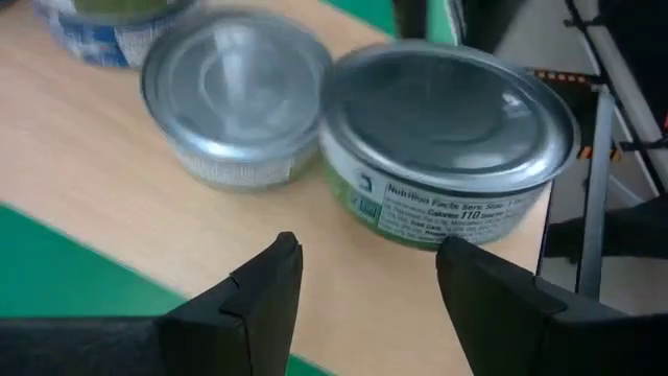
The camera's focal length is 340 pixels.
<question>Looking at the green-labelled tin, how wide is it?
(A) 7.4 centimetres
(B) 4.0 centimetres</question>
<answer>(A)</answer>
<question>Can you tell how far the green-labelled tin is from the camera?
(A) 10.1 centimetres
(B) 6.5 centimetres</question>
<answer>(A)</answer>
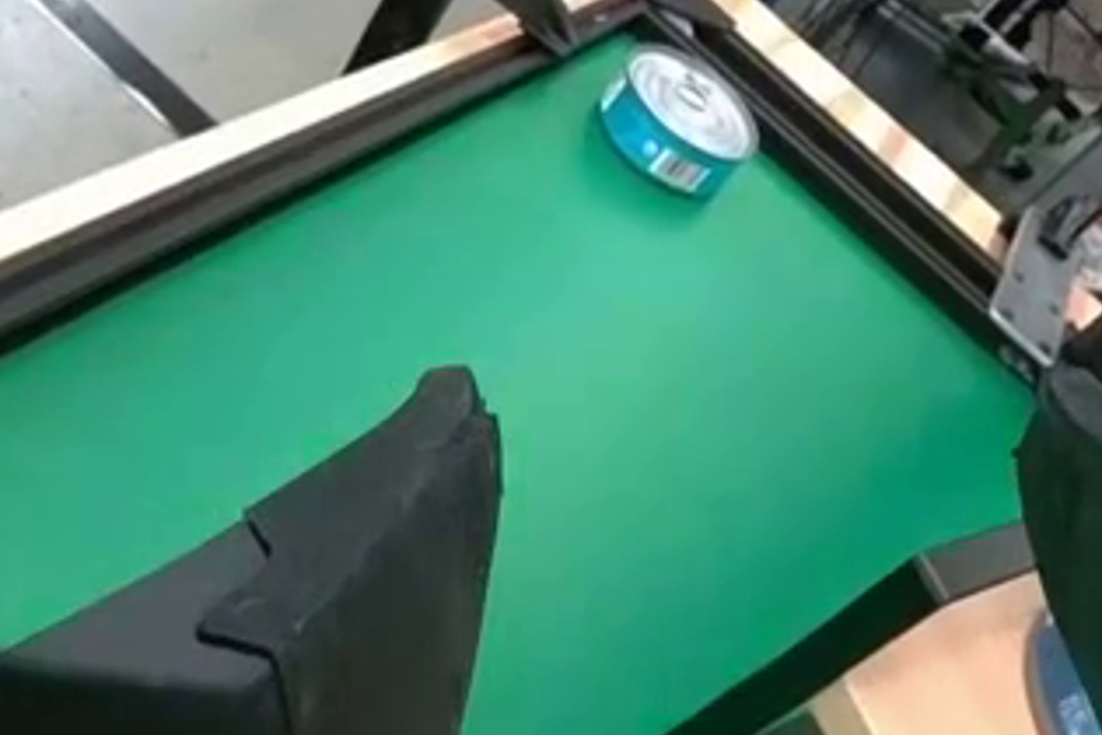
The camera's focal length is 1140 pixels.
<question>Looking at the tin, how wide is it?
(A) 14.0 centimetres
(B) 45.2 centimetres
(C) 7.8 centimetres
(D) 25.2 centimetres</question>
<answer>(C)</answer>
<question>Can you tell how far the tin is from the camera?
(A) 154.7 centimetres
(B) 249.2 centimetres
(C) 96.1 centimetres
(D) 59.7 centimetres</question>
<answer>(D)</answer>
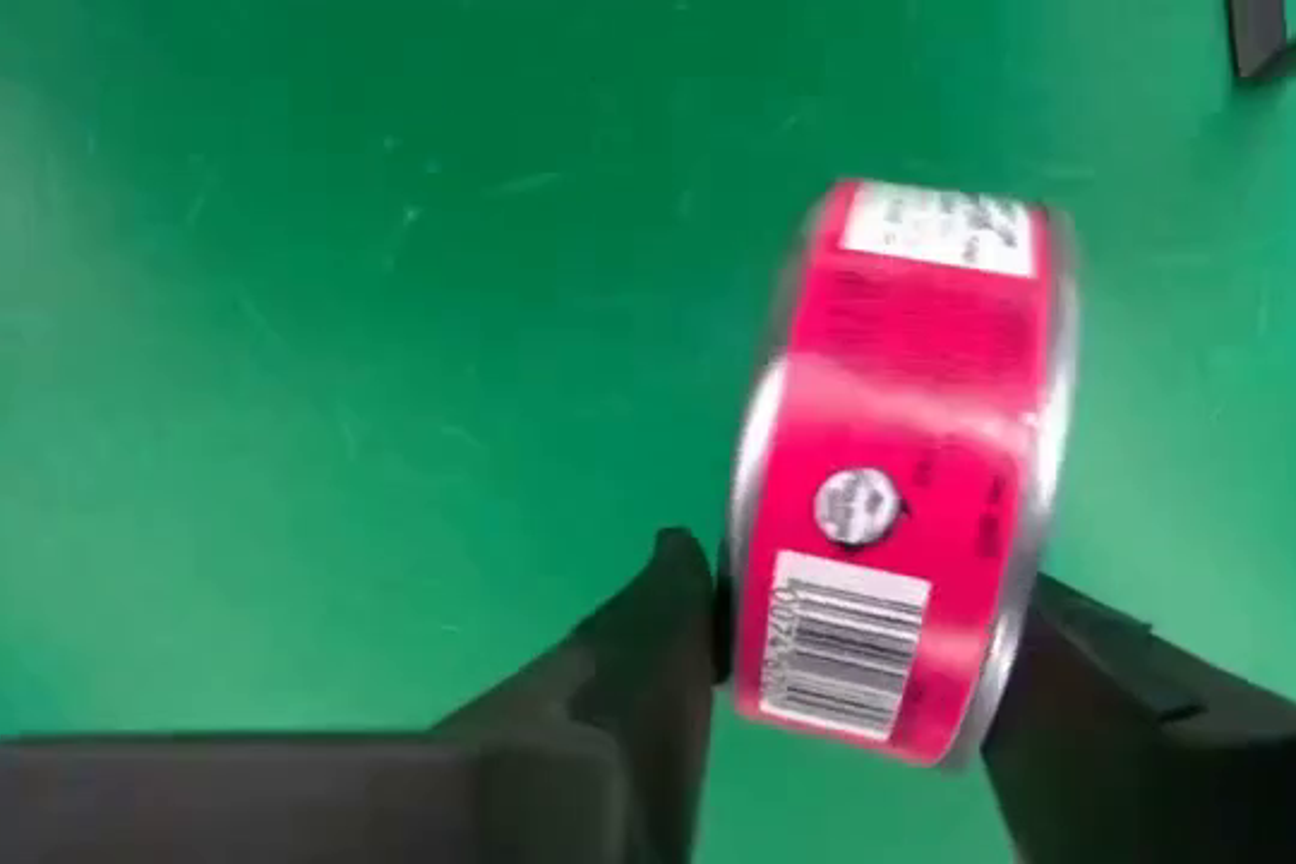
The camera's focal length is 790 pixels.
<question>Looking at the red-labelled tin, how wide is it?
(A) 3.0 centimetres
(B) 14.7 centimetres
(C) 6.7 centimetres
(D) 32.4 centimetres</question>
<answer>(A)</answer>
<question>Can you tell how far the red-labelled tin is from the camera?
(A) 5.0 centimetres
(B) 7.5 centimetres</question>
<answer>(B)</answer>
